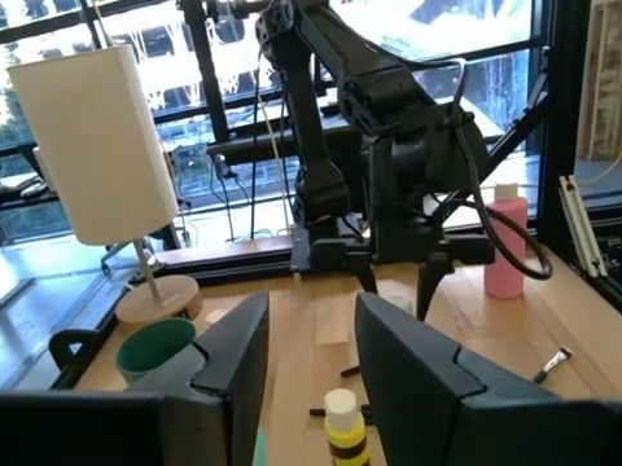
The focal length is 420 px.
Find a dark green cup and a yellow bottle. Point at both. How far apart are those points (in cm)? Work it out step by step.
Dark green cup: at (148, 348), depth ~ 45.3 cm
Yellow bottle: at (344, 418), depth ~ 33.7 cm
Gap across the image ~ 19.4 cm
Depth gap = 45.3 - 33.7 = 11.6 cm
Distance = sqrt(gap across the image**2 + depth gap**2) = sqrt(19.4**2 + 11.6**2) = 22.6 cm
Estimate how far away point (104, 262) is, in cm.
309.2
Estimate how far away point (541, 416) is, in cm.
4.2
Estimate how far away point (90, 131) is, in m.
0.529
